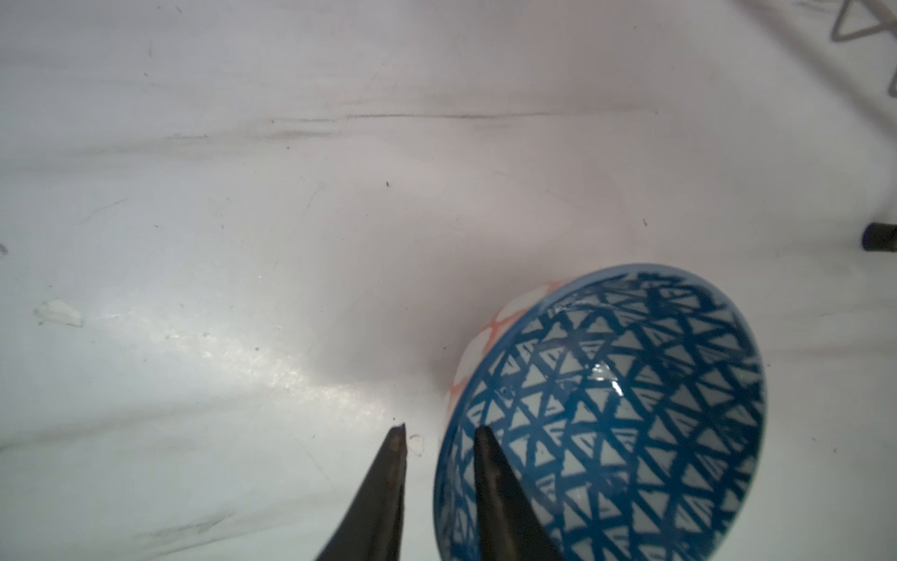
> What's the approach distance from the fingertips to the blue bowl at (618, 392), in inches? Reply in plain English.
Along where the gripper points, the separation between its tips and the blue bowl at (618, 392) is 1.2 in.
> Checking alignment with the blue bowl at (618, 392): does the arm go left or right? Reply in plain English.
The blue bowl at (618, 392) is positioned to the gripper's right.
